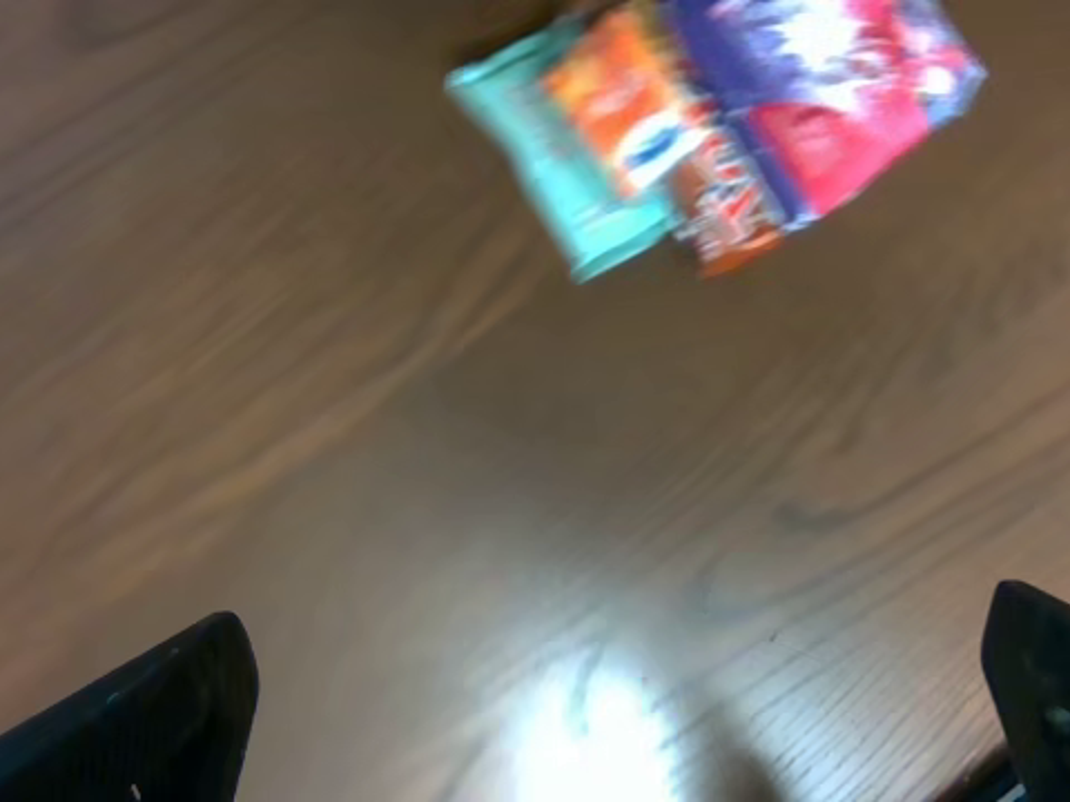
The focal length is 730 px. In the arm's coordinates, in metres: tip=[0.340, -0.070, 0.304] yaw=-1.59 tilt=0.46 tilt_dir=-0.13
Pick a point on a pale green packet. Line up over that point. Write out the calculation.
Pale green packet: pixel (602, 226)
Where the gripper would land: (571, 473)
Offset right in the picture ≈ 0.016 m
Offset up in the picture ≈ 0.135 m
Picture right, in the arm's axes = (cos(yaw), sin(yaw)) = (cos(-1.59), sin(-1.59)) = (-0.019, -1.000)
Picture up, in the arm's axes = (-sin(yaw), cos(yaw)) = (1.000, -0.019)
Move = offset right × picture right + offset up × picture up = 0.016 × (-0.019, -1.000) + 0.135 × (1.000, -0.019) = (0.135, -0.019) m
Goal = tip + move = (0.340, -0.070) + (0.135, -0.019) = (0.475, -0.089) m
Distance to move = √(0.135² + (-0.019)²) = 0.136 m
Already lined up (within 0.02 m)? 0.136 ≥ 0.02, so no
